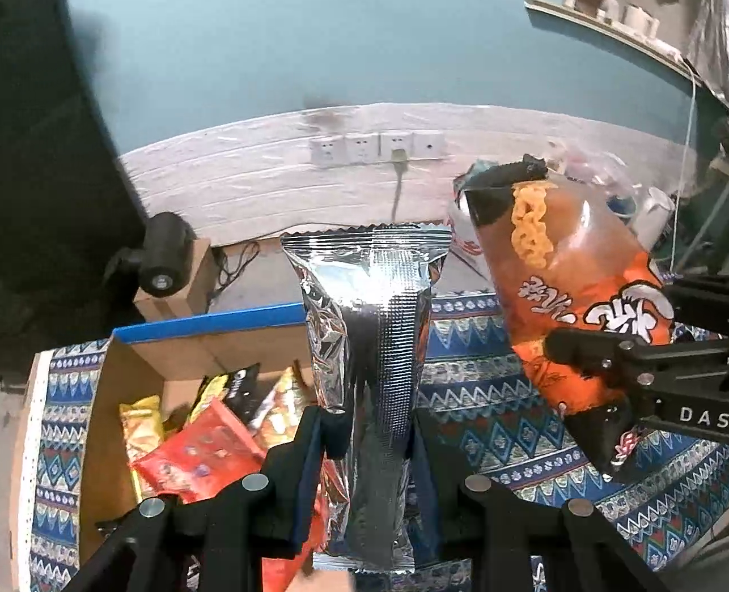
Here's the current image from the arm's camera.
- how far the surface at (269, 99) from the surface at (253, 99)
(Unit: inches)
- ~1.4 inches
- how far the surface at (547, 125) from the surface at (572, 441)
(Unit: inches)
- ~32.9 inches
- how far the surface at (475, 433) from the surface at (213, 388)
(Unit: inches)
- ~10.5 inches
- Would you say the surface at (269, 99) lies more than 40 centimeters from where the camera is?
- Yes
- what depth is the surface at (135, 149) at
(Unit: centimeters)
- ~69.1 centimeters
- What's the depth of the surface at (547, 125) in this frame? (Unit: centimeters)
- ~78.3 centimeters
